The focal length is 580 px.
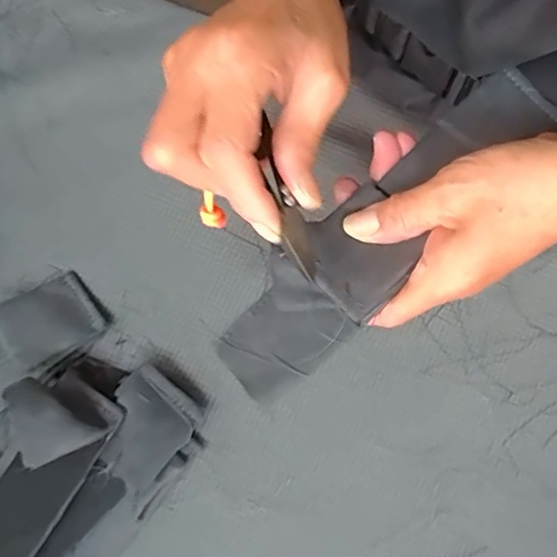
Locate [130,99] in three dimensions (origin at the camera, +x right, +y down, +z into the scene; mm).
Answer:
(-94, -119, 391)

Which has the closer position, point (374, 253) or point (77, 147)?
point (374, 253)

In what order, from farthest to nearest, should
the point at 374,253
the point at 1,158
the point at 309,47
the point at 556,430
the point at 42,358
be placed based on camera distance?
1. the point at 1,158
2. the point at 42,358
3. the point at 556,430
4. the point at 374,253
5. the point at 309,47

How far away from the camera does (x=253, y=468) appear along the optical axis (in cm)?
35.6

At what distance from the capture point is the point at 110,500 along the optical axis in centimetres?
34.8

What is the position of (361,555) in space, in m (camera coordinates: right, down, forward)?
(0.050, 0.154, 0.336)

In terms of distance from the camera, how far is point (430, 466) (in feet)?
1.104

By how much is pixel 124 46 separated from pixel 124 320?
17.9cm

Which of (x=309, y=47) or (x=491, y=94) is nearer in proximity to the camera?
(x=309, y=47)

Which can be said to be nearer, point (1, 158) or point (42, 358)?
point (42, 358)

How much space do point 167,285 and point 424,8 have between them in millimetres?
225

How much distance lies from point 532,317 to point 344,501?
0.155 metres

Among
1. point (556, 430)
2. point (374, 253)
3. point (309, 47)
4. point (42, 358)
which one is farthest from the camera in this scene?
point (42, 358)

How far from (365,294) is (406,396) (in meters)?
0.127

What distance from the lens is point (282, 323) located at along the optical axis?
259mm

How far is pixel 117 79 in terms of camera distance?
1.289 ft

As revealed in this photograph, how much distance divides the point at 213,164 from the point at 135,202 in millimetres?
187

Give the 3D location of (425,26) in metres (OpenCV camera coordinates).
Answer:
(0.076, -0.129, 0.277)

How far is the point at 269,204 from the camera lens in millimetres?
224

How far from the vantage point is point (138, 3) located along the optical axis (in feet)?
1.283

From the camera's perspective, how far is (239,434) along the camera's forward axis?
359mm

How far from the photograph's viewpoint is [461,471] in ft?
1.093

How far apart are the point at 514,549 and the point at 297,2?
1.022 feet
